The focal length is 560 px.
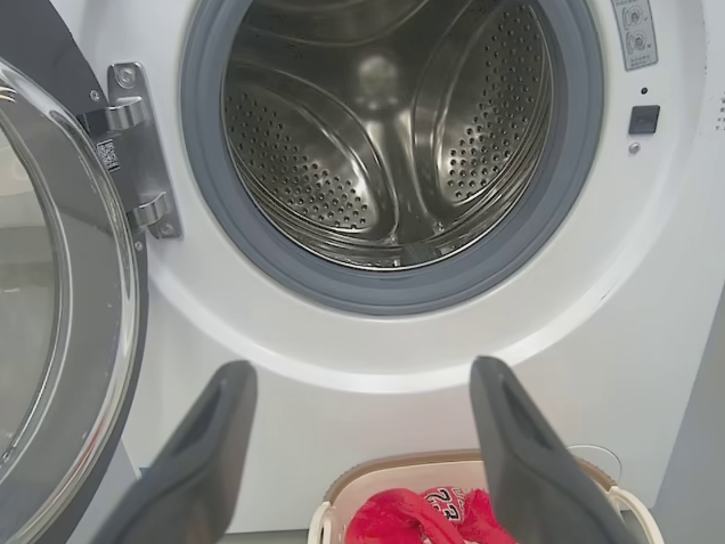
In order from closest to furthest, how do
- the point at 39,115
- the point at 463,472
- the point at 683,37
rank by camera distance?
the point at 39,115 → the point at 683,37 → the point at 463,472

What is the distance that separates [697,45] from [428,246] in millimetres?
267

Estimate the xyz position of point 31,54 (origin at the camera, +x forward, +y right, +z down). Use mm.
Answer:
(339, -198, -131)

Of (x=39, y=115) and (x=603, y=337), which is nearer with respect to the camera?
(x=39, y=115)

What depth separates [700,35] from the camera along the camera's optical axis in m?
0.424

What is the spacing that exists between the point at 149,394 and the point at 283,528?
0.807 feet

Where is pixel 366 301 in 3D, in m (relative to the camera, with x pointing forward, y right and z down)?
(0.556, 0.005, 0.030)

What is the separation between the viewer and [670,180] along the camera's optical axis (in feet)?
1.557

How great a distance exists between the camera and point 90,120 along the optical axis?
15.45 inches

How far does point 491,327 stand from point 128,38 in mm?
407

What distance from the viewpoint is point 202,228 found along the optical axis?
49.6cm

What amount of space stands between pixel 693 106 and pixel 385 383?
369mm

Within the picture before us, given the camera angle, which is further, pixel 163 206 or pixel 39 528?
pixel 163 206

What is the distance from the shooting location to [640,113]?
0.459 meters

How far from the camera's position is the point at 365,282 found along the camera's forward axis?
55.2 cm

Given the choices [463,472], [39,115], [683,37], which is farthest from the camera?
[463,472]

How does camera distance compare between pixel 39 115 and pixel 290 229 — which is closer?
pixel 39 115

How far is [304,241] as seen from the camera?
535 millimetres

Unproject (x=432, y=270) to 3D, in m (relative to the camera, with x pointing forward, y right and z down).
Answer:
(0.543, 0.069, 0.000)

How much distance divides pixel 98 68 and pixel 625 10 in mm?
399

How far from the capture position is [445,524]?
47.1cm

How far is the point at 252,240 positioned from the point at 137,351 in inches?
6.04

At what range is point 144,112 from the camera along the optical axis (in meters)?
0.444
